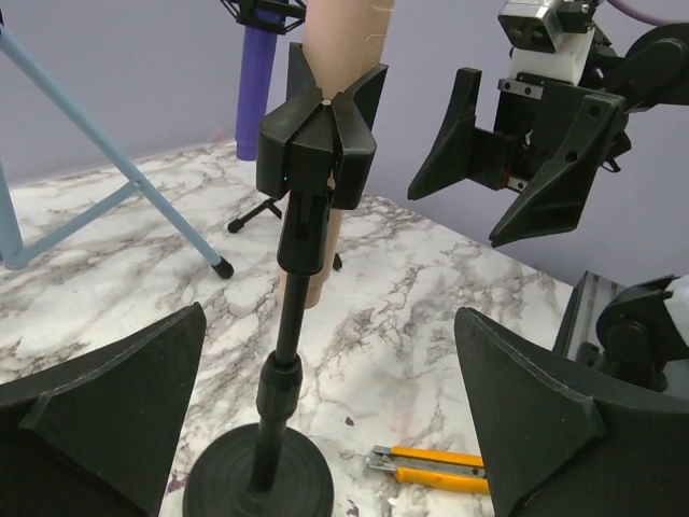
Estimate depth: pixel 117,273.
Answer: 48.4 centimetres
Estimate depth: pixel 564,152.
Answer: 30.0 centimetres
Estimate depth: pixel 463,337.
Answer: 14.1 centimetres
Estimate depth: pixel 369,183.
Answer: 85.6 centimetres
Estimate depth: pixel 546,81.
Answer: 32.9 centimetres
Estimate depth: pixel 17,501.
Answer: 6.9 centimetres
